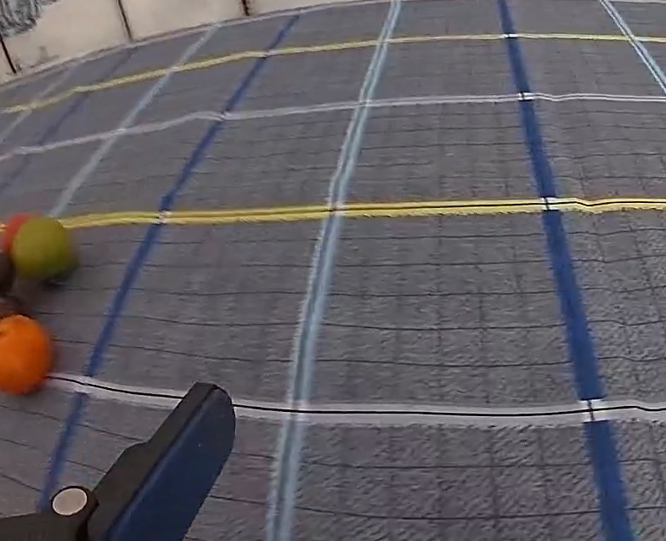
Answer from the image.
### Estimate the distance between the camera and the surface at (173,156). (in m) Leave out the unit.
0.342

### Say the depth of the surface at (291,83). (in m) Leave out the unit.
0.383

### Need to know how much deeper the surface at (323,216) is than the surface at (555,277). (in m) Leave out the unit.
0.060

